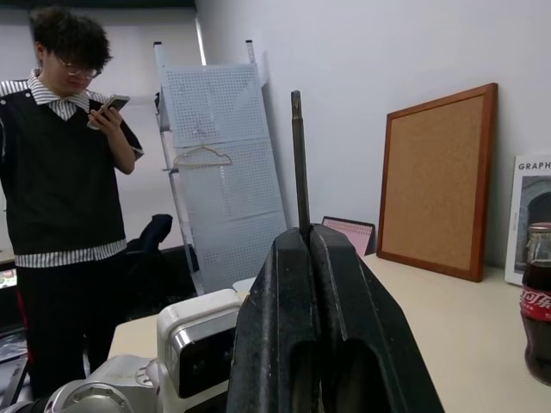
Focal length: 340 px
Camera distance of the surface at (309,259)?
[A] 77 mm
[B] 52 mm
A
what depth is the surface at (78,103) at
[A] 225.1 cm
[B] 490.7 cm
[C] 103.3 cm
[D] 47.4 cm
C
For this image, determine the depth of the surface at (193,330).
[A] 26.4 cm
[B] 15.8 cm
B
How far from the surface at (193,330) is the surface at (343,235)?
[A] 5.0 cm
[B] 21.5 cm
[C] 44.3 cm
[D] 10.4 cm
D
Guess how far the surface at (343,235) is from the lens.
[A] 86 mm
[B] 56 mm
A
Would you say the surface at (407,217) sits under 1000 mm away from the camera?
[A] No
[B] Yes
B
